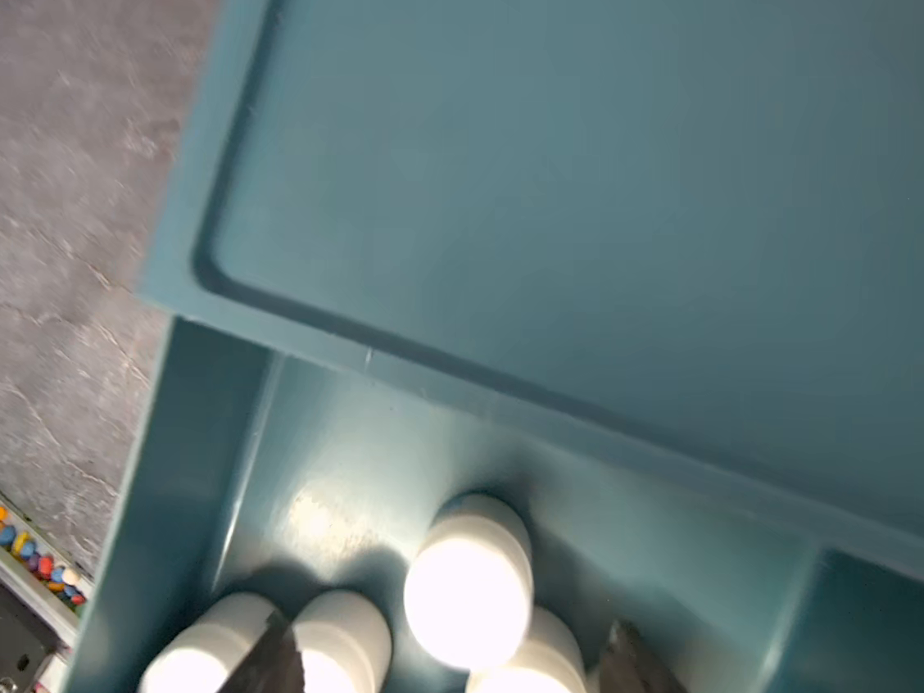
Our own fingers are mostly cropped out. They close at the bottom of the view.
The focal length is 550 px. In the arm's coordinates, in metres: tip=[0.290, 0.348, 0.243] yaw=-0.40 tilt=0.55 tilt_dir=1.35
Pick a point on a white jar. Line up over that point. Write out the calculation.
White jar: pixel (467, 581)
Going straight down, the gripper lands at: (466, 572)
Offset right in the picture: about 0.001 m
Offset up in the picture: about -0.002 m
Picture right, in the arm's axes = (cos(yaw), sin(yaw)) = (cos(-0.40), sin(-0.40)) = (0.921, -0.389)
Picture up, in the arm's axes = (-sin(yaw), cos(yaw)) = (0.389, 0.921)
Move = offset right * picture right + offset up * picture up = 0.001 * (0.921, -0.389) + (-0.002) * (0.389, 0.921) = (0.000, -0.002) m
Goal = tip + move = (0.290, 0.348) + (0.000, -0.002) = (0.290, 0.346) m
Length of the move = sqrt(0.000^2 + (-0.002)^2) = 0.002 m
Lined up already (within 0.02 m)? 0.002 < 0.02, so yes
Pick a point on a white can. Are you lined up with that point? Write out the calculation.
White can: pixel (341, 629)
Going straight down, the gripper lands at: (466, 572)
Offset right in the picture: about -0.037 m
Offset up in the picture: about -0.020 m
Picture right, in the arm's axes = (cos(yaw), sin(yaw)) = (cos(-0.40), sin(-0.40)) = (0.921, -0.389)
Picture up, in the arm's axes = (-sin(yaw), cos(yaw)) = (0.389, 0.921)
Move = offset right * picture right + offset up * picture up = -0.037 * (0.921, -0.389) + (-0.020) * (0.389, 0.921) = (-0.042, -0.004) m
Goal = tip + move = (0.290, 0.348) + (-0.042, -0.004) = (0.248, 0.344) m
Length of the move = sqrt((-0.042)^2 + (-0.004)^2) = 0.042 m
Lined up (within 0.02 m)? 0.042 >= 0.02, so no
